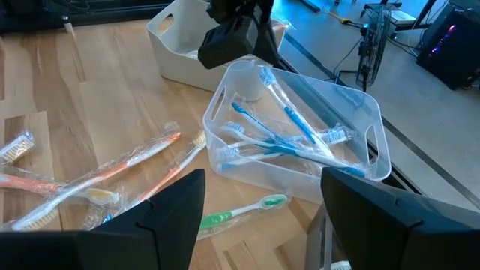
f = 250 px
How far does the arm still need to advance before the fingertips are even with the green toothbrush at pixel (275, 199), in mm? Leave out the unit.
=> 147
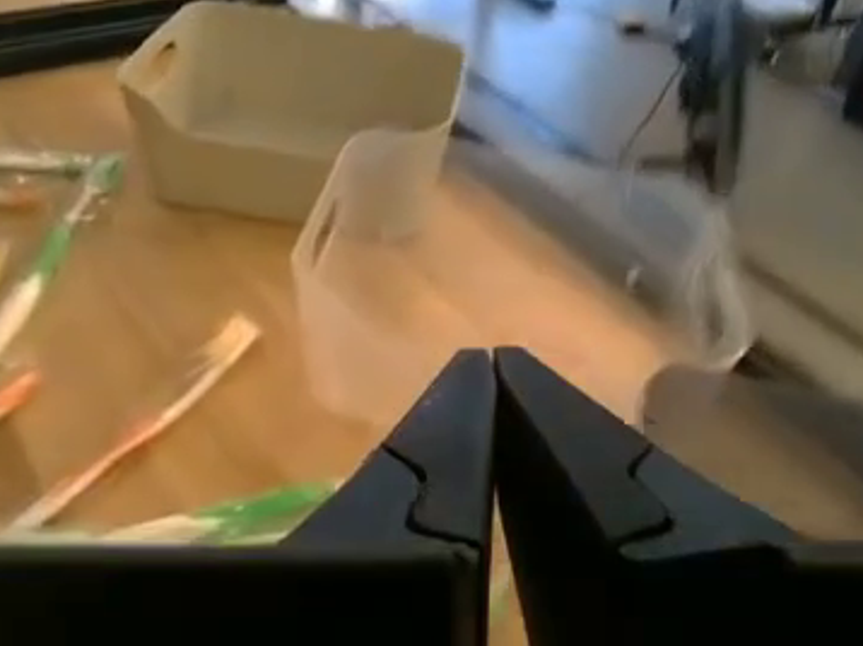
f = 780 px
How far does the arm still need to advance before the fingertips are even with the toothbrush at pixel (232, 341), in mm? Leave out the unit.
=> 254
